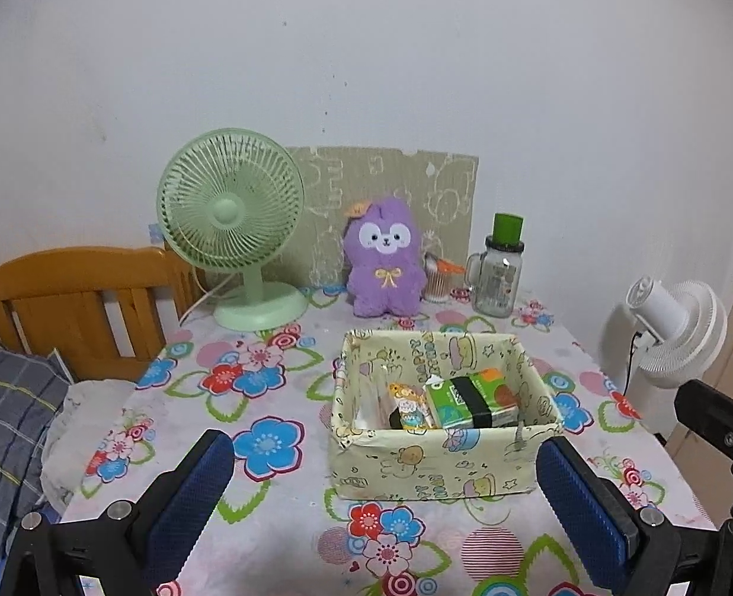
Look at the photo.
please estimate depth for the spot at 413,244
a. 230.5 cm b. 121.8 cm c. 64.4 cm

c.

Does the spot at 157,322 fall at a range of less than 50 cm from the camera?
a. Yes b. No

b.

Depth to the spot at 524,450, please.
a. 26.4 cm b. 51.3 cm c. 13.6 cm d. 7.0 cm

a.

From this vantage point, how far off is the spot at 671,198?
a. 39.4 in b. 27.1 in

b.

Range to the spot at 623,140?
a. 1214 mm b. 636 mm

b.

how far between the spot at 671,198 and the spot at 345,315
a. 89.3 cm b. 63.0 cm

a.

